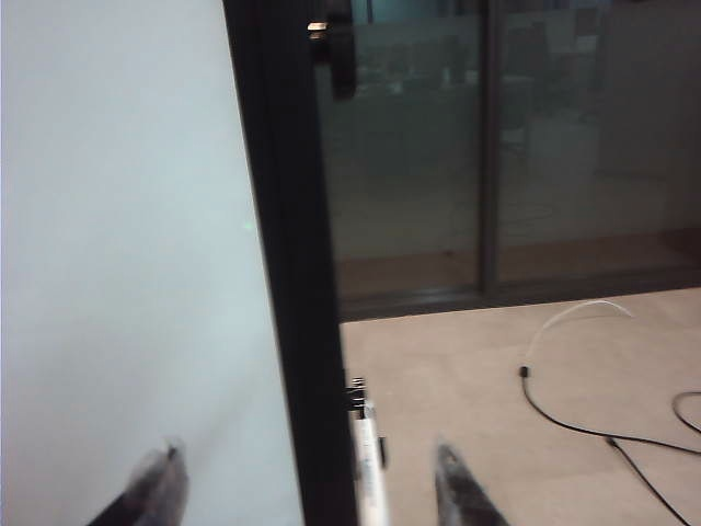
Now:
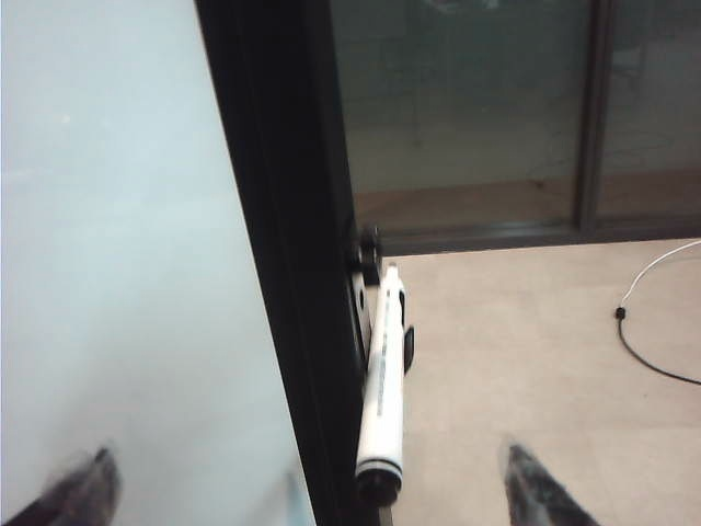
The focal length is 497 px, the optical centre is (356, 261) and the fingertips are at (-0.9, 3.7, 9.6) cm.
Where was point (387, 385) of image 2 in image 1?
[375, 483]
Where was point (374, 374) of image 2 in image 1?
[363, 476]
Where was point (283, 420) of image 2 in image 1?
[291, 510]
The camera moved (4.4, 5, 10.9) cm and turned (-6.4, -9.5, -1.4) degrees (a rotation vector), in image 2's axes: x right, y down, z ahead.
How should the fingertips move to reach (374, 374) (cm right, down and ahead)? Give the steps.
Match in image 1: (363, 476)
Lens distortion: small
Without the rotation = (363, 476) rotated by (6.4, 9.5, 1.4) degrees = (440, 417)
Parallax in x = 440 − 374 = 66 px
Pixels from centre = 440 − 356 = 84 px
Depth = (focal length × move right − pixels from centre × move ahead) / parallax = (497 × 4.4 − 84 × 10.9) / 66 = (2186.8 − 915.6) / 66 = 1271.2 / 66 = 19.3 cm
Right of the camera = (x − centre x) × depth / focal length = (374 − 356) × 19.3 / 497 = 0.7 cm
Down from the camera = (y − centre y) × depth / focal length = (374 − 261) × 19.3 / 497 = 4.4 cm
From the fingertips = (right, down, depth) − fingertips = (0.7, 4.4, 19.3) − (-0.9, 3.7, 9.6) = (1.6, 0.7, 9.7) cm
Would closing now pinch that exact spot? no
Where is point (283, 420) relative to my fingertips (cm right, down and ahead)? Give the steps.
Match in image 1: (291, 510)
Lens distortion: small
Without the rotation = (291, 510) rotated by (6.4, 9.5, 1.4) degrees = (370, 442)
Parallax in x = 370 − 283 = 87 px
Pixels from centre = 370 − 356 = 14 px
Depth = (focal length × move right − pixels from centre × move ahead) / parallax = (497 × 4.4 − 14 × 10.9) / 87 = (2186.8 − 152.6) / 87 = 2034.2 / 87 = 23.4 cm
Right of the camera = (x − centre x) × depth / focal length = (283 − 356) × 23.4 / 497 = -3.4 cm
Down from the camera = (y − centre y) × depth / focal length = (420 − 261) × 23.4 / 497 = 7.5 cm
From the fingertips = (right, down, depth) − fingertips = (-3.4, 7.5, 23.4) − (-0.9, 3.7, 9.6) = (-2.5, 3.8, 13.8) cm
Would closing now pinch that exact spot? no
